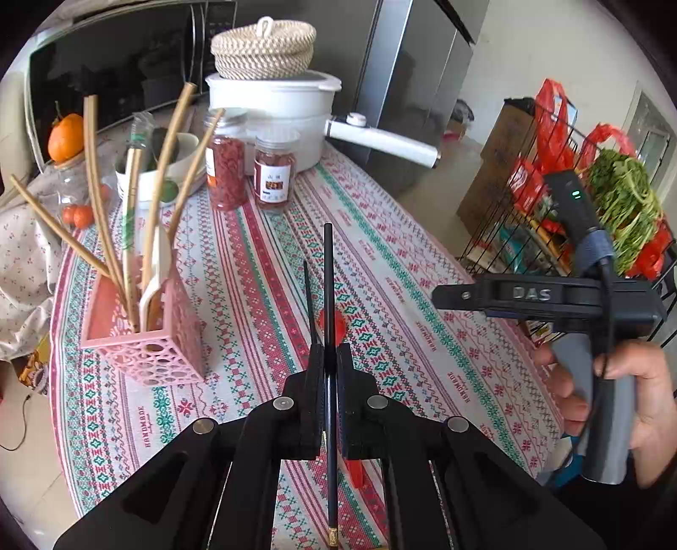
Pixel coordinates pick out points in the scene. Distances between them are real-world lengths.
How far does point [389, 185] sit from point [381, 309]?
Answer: approx. 28in
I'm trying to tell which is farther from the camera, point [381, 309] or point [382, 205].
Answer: point [382, 205]
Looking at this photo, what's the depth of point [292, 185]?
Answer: approx. 14in
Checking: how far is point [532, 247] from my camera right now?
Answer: approx. 13in
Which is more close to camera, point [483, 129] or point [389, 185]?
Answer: point [389, 185]
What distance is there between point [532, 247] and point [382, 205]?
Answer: approx. 11in
